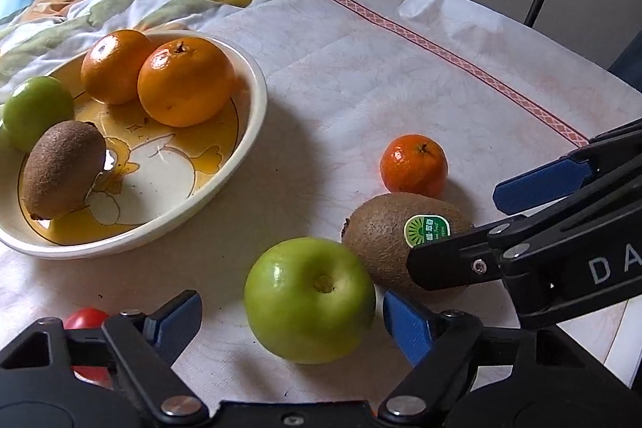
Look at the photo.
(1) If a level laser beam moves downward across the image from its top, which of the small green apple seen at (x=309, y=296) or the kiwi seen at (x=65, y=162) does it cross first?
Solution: the kiwi
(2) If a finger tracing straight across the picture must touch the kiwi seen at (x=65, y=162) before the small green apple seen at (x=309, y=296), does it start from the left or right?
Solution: left
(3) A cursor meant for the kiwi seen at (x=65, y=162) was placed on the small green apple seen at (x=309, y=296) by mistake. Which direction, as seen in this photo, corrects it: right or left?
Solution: left
